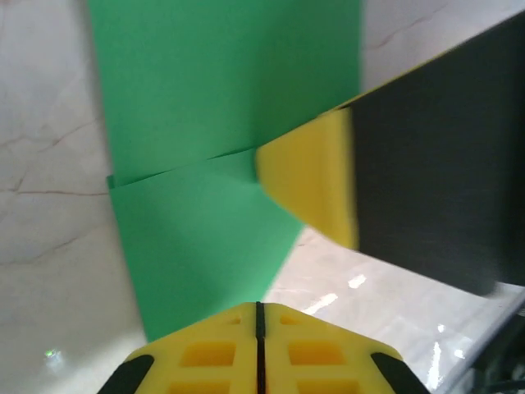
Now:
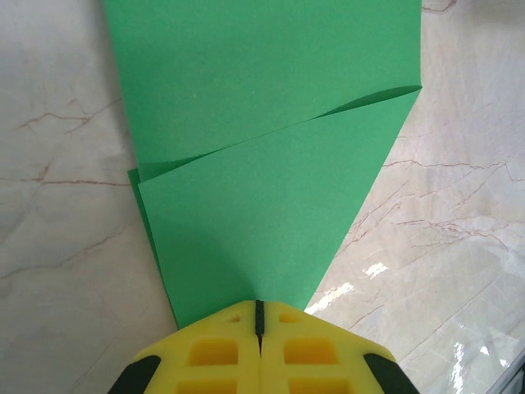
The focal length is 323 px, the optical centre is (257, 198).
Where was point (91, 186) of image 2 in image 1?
[60, 196]
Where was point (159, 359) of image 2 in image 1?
on the gripper
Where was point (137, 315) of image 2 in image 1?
[99, 306]
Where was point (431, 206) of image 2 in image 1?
hidden
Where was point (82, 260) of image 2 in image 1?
[51, 258]
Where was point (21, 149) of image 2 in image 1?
[0, 165]
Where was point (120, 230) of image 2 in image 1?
[84, 232]
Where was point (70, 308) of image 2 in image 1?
[39, 299]
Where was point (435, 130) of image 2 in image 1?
hidden
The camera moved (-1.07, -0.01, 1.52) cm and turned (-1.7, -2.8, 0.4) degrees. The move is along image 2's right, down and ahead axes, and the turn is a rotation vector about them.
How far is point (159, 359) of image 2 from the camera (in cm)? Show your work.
Same point in image 1: it moves with the camera, so can't triangulate
Estimated depth ≈ 6.1 cm
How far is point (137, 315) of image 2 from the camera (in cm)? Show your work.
Same point in image 1: (99, 306)
Lens distortion: small
With the camera's turn undone = (99, 306) rotated by (1.7, 2.8, -0.4) degrees = (120, 294)
Parallax in y = 294 - 315 = -21 px
Pixels from centre = 294 - 198 = 96 px
Depth = (focal length · move down - pixels from centre · move ahead) / parallax = (323 · (-0.01) - 96 · 1.52) / (-21) = (-3.23 - 145.92) / (-21) = -149.15 / (-21) = 7.1 cm
